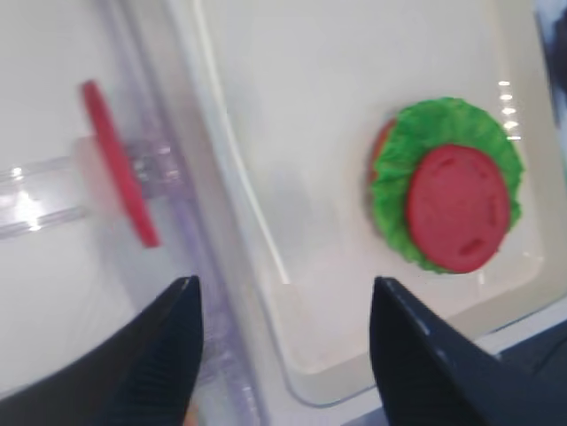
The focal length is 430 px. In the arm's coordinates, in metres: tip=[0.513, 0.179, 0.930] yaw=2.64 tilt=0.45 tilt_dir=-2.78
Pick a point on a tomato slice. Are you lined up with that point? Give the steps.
Tomato slice: at (457, 201)
Where the gripper would land: (211, 230)
Error right in the image ~ 0.157 m
Error up in the image ~ 0.015 m
Image right, in the arm's axes = (cos(yaw), sin(yaw)) = (cos(2.64), sin(2.64)) = (-0.877, 0.481)
Image up, in the arm's axes = (-sin(yaw), cos(yaw)) = (-0.481, -0.877)
Move = error right * image right + error up * image up = 0.157 * (-0.877, 0.481) + 0.015 * (-0.481, -0.877) = (-0.145, 0.062) m
Target = tip + move = (0.513, 0.179) + (-0.145, 0.062) = (0.368, 0.241) m
Length of the move = sqrt((-0.145)**2 + 0.062**2) = 0.158 m
Lined up (within 0.02 m)? 0.158 >= 0.02, so no
